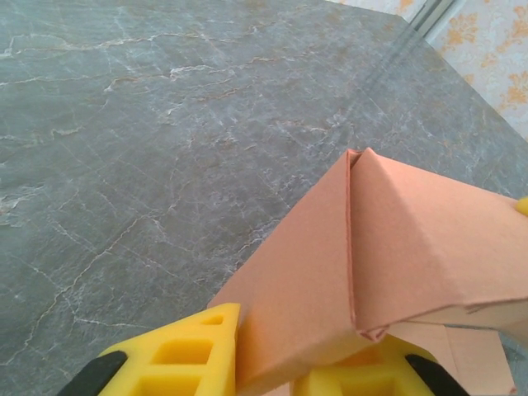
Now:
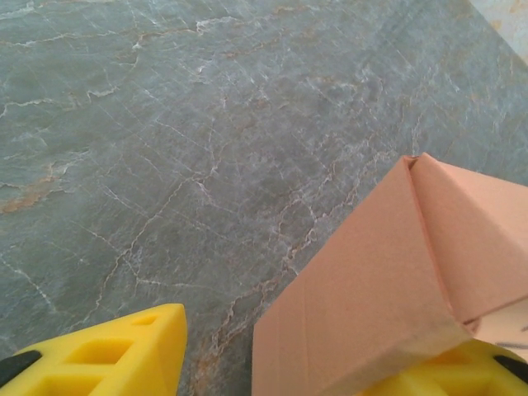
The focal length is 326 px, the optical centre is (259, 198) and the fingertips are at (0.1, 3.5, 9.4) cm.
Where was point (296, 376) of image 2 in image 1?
out of view
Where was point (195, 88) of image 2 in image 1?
[161, 129]
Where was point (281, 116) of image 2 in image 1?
[247, 157]
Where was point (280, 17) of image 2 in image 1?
[255, 66]
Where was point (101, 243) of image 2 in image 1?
[41, 279]
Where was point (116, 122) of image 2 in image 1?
[77, 159]
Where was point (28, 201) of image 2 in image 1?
out of view
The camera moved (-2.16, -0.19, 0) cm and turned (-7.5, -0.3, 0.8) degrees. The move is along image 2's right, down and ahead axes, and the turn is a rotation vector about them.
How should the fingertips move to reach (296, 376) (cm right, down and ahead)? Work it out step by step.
Same point in image 1: out of view, so can't triangulate
Depth by eye ≈ 8.9 cm
Right of the camera = (x − centre x) × depth ÷ focal length = (296 − 259) × 8.9 ÷ 326 = 1.0 cm
Down from the camera = (y − centre y) × depth ÷ focal length = (376 − 198) × 8.9 ÷ 326 = 4.9 cm
From the fingertips = (right, down, depth) − fingertips = (1.0, 4.9, 8.9) − (0.1, 3.5, 9.4) = (0.9, 1.4, -0.5) cm
Would the fingertips close on that exact spot? maybe
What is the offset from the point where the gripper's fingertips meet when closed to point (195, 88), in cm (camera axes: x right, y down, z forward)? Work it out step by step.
Same point in image 1: (161, 129)
Lens distortion: small
Corrected for the turn = (161, 129) rotated by (7.5, 0.3, -0.8) degrees = (158, 84)
Disparity in x = 158 − 195 = -37 px
Pixels from centre = 158 − 259 = -101 px
Depth = (focal length × move right − pixels from centre × move ahead) ÷ disparity = (326 × (-2.16) − (-101) × 0) ÷ (-37) = (-704.16 − 0) ÷ (-37) = -704.16 ÷ (-37) = 19.0 cm
Right of the camera = (x − centre x) × depth ÷ focal length = (195 − 259) × 19.0 ÷ 326 = -3.7 cm
Down from the camera = (y − centre y) × depth ÷ focal length = (88 − 198) × 19.0 ÷ 326 = -6.4 cm
From the fingertips = (right, down, depth) − fingertips = (-3.7, -6.4, 19.0) − (0.1, 3.5, 9.4) = (-3.8, -9.9, 9.6) cm
Would the fingertips close on that exact spot? no
